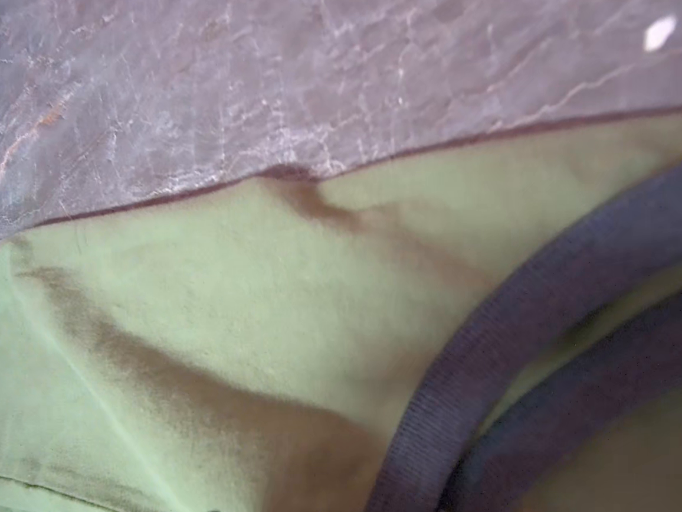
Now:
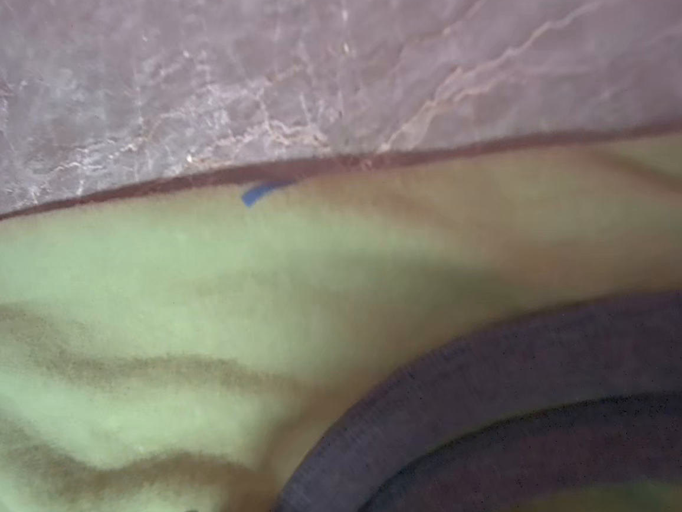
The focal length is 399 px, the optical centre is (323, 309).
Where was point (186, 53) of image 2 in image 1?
[264, 101]
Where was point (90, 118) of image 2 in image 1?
[182, 153]
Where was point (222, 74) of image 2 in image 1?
[292, 119]
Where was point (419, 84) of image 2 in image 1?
[463, 134]
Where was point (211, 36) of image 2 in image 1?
[286, 88]
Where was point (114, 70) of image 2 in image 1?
[204, 113]
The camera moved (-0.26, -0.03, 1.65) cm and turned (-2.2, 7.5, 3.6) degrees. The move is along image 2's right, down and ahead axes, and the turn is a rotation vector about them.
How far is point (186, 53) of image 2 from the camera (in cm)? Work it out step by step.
Same point in image 1: (264, 101)
Lens distortion: small, but non-square pixels can throw off triangulation
Depth ≈ 13.5 cm
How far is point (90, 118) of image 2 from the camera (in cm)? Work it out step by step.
Same point in image 1: (182, 153)
Lens distortion: small, but non-square pixels can throw off triangulation
Depth ≈ 15.2 cm
